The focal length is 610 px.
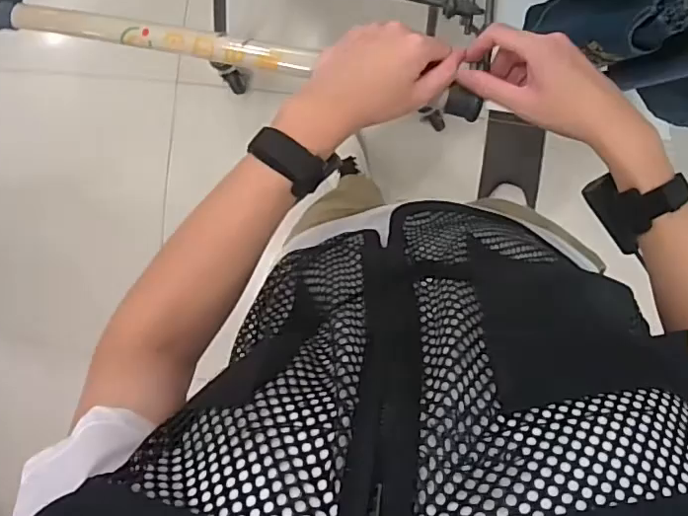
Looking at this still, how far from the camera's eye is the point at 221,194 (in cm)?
44.9

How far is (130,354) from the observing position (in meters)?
0.413

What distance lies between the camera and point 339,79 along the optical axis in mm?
473

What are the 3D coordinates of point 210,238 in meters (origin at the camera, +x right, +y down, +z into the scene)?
(-0.098, -0.014, 0.439)

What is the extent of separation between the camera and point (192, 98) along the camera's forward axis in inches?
56.32

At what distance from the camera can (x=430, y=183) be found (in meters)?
1.406

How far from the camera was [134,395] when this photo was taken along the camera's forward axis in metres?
0.412

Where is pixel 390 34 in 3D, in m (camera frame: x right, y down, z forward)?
(0.038, -0.181, 0.470)

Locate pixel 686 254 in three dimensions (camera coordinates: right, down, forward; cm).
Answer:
(25.6, 0.3, 40.6)

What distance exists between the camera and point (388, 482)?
0.231 m

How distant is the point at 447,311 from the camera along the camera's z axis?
1.118ft

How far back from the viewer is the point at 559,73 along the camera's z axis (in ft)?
1.402
